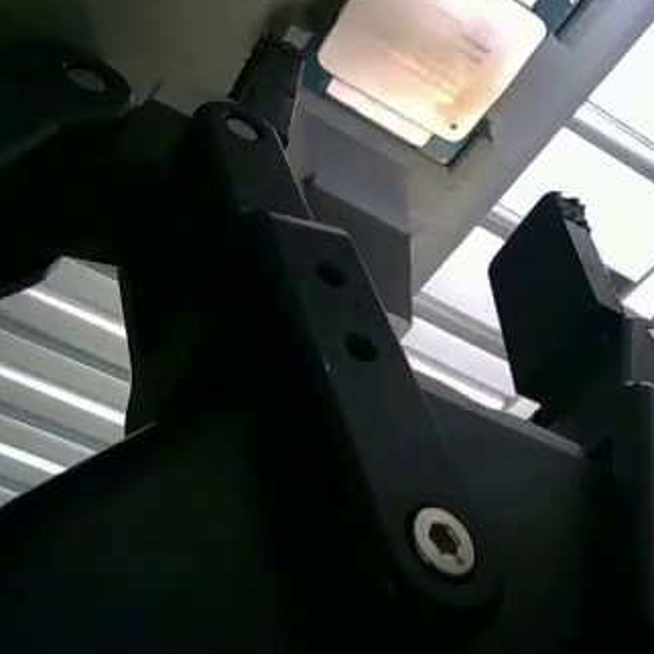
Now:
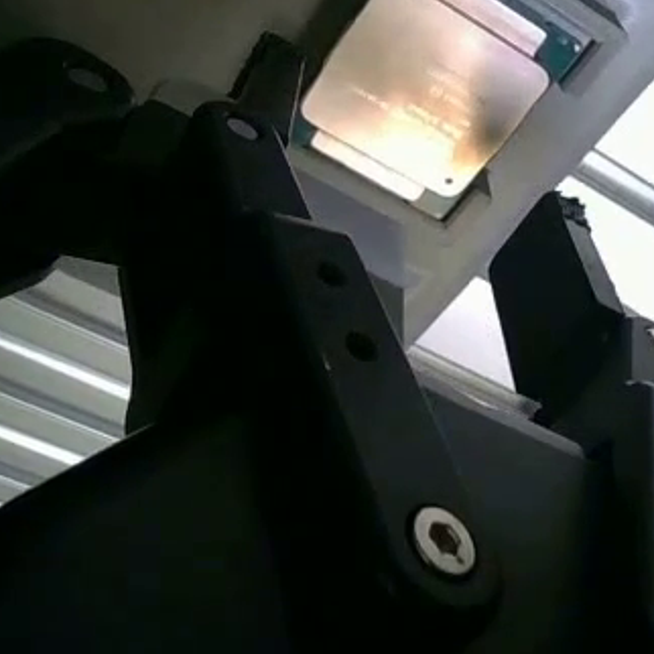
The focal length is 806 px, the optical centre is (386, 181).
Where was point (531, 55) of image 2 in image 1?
[530, 7]
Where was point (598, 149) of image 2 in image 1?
[592, 101]
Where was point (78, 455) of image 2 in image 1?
[99, 403]
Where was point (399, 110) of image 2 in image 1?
[407, 59]
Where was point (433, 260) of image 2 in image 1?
[437, 207]
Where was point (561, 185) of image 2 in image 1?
[558, 137]
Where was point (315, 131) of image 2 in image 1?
[330, 78]
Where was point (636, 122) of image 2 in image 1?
[628, 75]
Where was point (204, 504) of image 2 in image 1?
on the gripper
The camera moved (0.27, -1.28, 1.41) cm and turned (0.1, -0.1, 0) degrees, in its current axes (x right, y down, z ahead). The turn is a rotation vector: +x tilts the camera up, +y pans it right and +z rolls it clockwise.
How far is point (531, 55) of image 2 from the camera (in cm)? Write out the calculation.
Same point in image 1: (530, 7)
Lens distortion: small
Without the rotation = (530, 7) rotated by (-0.1, 0.1, 0) degrees = (531, 8)
Shift in y = 8 - 55 = -47 px
Pixels from centre = 8 - 181 = -173 px
Depth = (focal length * move down - pixels from centre * move ahead) / shift = (806 * (-1.28) - (-173) * 1.41) / (-47) = (-1031.68 - (-243.93)) / (-47) = -787.75 / (-47) = 16.8 cm
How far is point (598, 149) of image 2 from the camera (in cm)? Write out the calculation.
Same point in image 1: (592, 101)
Lens distortion: small
Without the rotation = (592, 101) rotated by (-0.1, 0.1, 0) degrees = (593, 102)
Shift in y = 102 - 149 = -47 px
Pixels from centre = 102 - 181 = -79 px
Depth = (focal length * move down - pixels from centre * move ahead) / shift = (806 * (-1.28) - (-79) * 1.41) / (-47) = (-1031.68 - (-111.39)) / (-47) = -920.29 / (-47) = 19.6 cm
